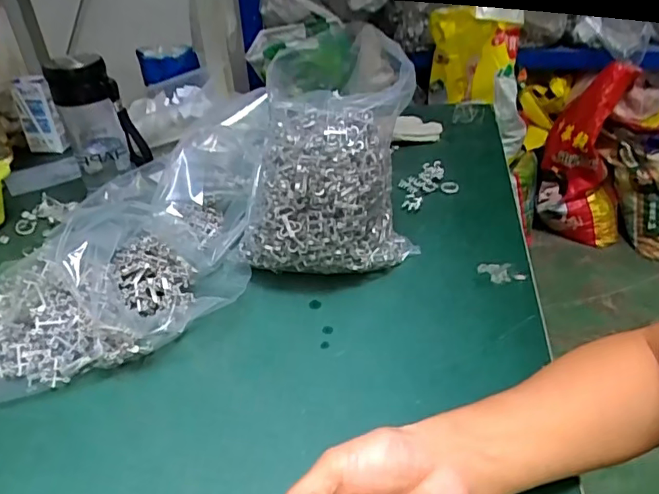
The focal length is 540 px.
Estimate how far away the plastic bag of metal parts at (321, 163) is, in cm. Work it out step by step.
Endpoints: (334, 25), (333, 274)
True size: about 24.3 cm
Size in pixels = sqrt((334 - 333)^2 + (274 - 25)^2) = 249 px
Distance from the camera = focal length * true size / size in pixels = 540 * 24.3 / 249 = 52.7 cm
